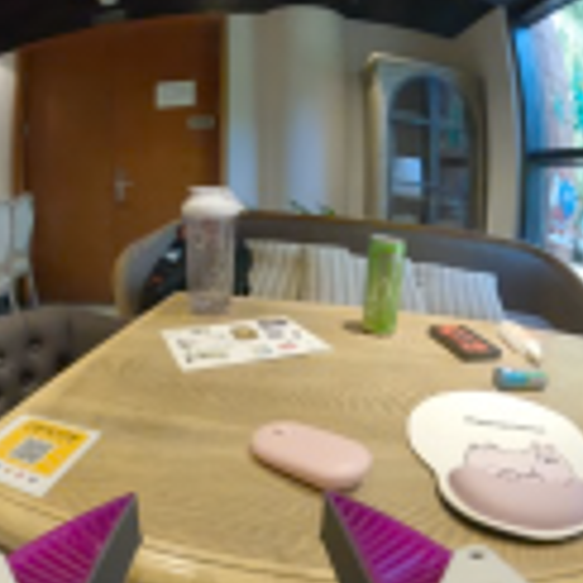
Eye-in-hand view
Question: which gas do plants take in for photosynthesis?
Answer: carbon dioxide

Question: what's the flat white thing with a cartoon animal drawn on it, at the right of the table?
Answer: a mouse pad

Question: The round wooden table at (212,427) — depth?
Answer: around 0.37 m

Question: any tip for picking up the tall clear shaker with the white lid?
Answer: Grip it around the body and keep it upright in case there's liquid inside.

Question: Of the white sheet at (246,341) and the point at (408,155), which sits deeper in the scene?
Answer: the point at (408,155)

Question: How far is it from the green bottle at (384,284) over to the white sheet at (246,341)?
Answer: around 0.23 m

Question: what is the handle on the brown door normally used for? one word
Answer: opening

